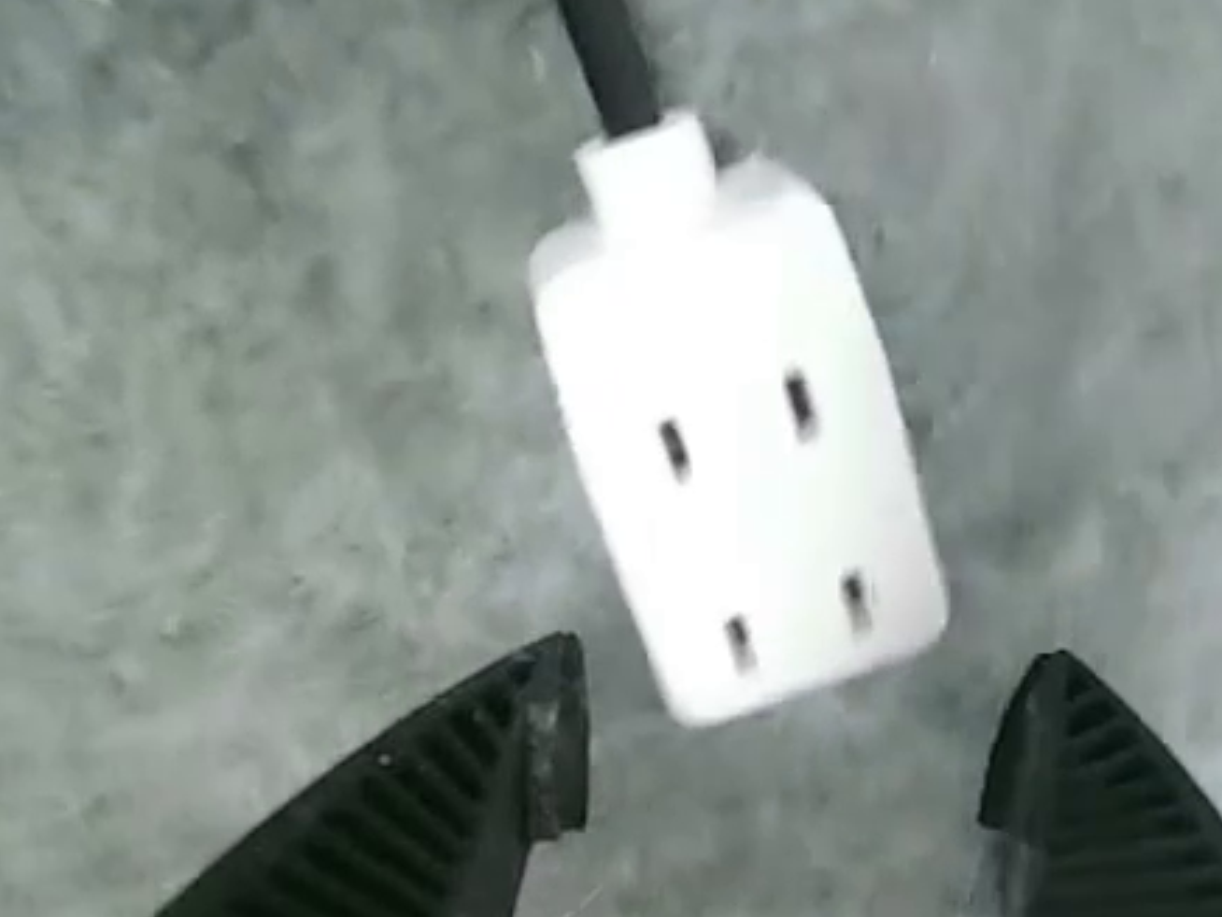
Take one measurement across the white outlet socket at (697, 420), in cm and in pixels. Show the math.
Actual size ≈ 3.0 cm
Endpoints: (577, 464), (883, 354)
Size in the image = √((883 - 577)² + (464 - 354)²) = 325 px
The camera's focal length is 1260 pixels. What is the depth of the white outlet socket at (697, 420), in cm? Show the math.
Distance from the camera = focal length · actual size / size in the image = 1260 · 3.0 / 325 = 11.6 cm
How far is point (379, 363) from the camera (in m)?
0.13
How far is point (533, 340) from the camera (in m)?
0.13
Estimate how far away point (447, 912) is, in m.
0.10
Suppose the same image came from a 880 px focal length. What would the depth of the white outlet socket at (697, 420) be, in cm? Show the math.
Distance from the camera = focal length · actual size / size in the image = 880 · 3.0 / 325 = 8.1 cm
